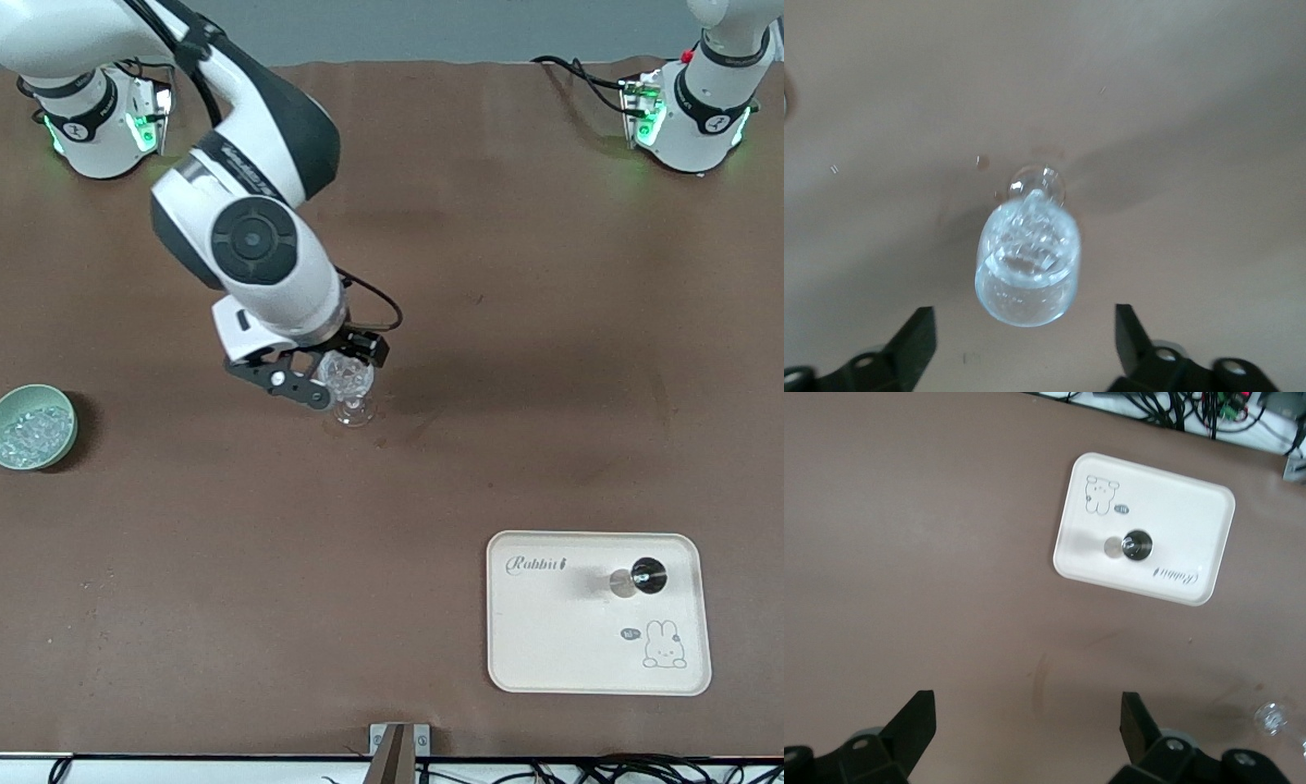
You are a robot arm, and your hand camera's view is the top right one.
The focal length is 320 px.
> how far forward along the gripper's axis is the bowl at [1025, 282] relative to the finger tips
approx. 67 millimetres
